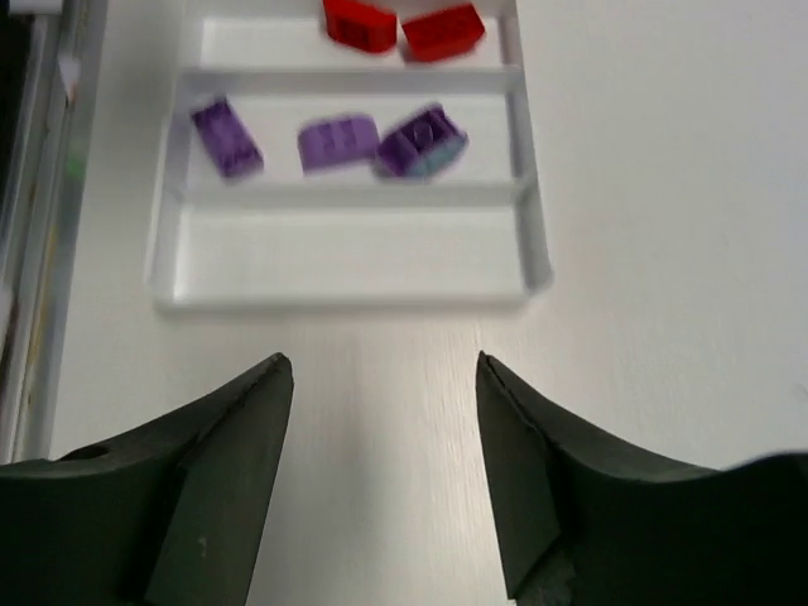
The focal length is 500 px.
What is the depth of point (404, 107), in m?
0.400
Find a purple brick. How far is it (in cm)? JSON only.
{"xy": [427, 142], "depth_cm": 34.7}
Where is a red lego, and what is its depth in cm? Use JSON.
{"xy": [442, 34], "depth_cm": 39.2}
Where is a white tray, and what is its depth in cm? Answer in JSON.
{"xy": [341, 236], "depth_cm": 37.0}
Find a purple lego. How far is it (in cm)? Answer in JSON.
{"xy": [231, 148], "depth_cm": 36.4}
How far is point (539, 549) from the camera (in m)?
0.079
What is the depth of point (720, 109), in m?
0.413
